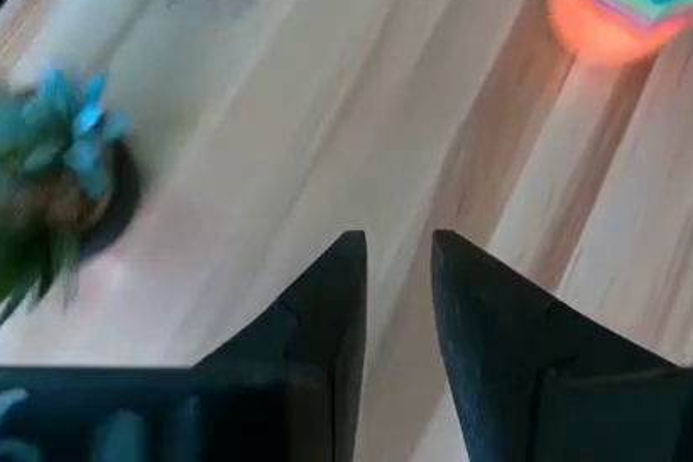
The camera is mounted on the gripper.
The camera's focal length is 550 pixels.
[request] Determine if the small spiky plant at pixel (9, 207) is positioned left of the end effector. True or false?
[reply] True.
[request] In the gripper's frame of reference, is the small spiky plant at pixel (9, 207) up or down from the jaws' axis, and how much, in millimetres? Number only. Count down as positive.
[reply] 40
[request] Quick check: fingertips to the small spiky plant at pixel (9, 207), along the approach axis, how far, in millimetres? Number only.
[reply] 111
